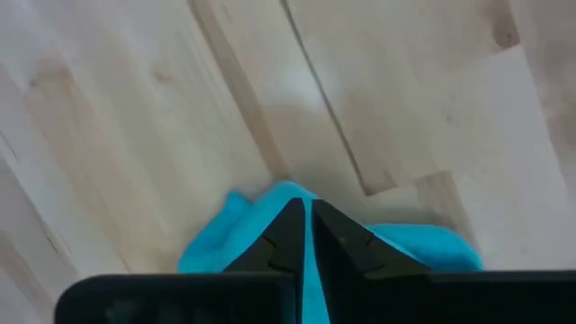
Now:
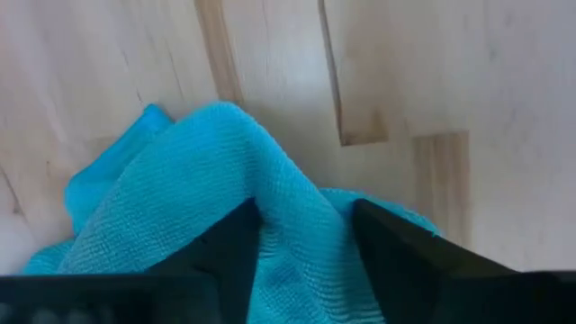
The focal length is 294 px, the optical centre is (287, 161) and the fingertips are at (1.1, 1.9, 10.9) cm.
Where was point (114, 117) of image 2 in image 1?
[201, 208]
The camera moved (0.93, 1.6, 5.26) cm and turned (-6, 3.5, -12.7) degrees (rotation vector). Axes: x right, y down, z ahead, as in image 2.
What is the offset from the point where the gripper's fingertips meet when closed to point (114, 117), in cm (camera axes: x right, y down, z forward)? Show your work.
In image 1: (201, 208)
Lens distortion: small
Without the rotation = (201, 208) rotated by (6, -3.5, 12.7) degrees = (177, 155)
Parallax in x = 177 − 114 = 63 px
Pixels from centre = 177 − 287 = -110 px
Depth = (focal length × move right − pixels from centre × move ahead) / parallax = (294 × 0.93 − (-110) × 5.26) / 63 = (273.42 − (-578.6)) / 63 = 852.02 / 63 = 13.5 cm
Right of the camera = (x − centre x) × depth / focal length = (114 − 287) × 13.5 / 294 = -7.9 cm
Down from the camera = (y − centre y) × depth / focal length = (117 − 161) × 13.5 / 294 = -2.0 cm
Offset = (right, down, depth) − fingertips = (-7.9, -2.0, 13.5) − (1.1, 1.9, 10.9) = (-9.0, -3.9, 2.6) cm
Is that point where the fingertips would close? no
